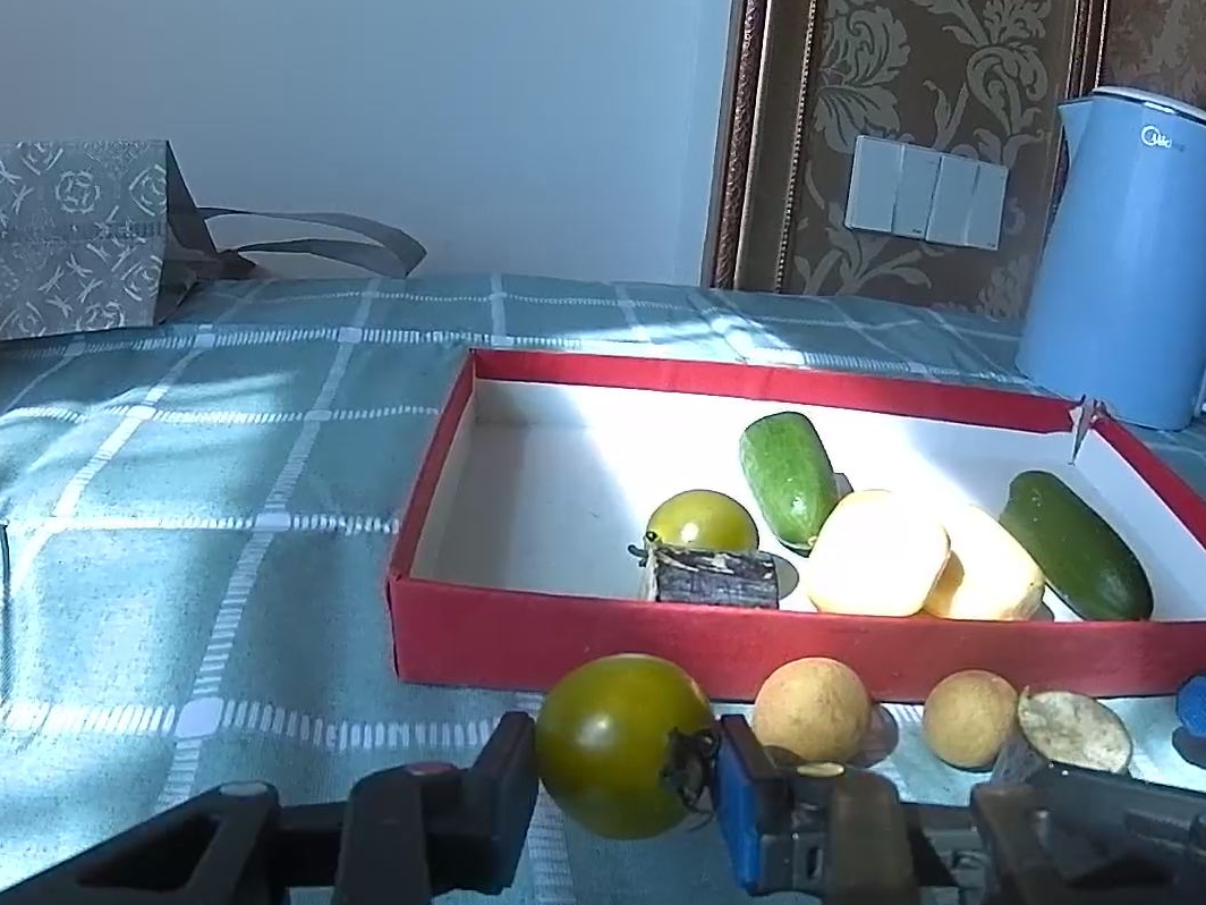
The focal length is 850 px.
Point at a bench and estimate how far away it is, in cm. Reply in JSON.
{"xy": [90, 601], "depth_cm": 22.8}
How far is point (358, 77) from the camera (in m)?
0.640
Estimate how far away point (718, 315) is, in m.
0.587
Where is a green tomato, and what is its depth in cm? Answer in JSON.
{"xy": [622, 760], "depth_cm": 13.4}
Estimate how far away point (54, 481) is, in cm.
28.9
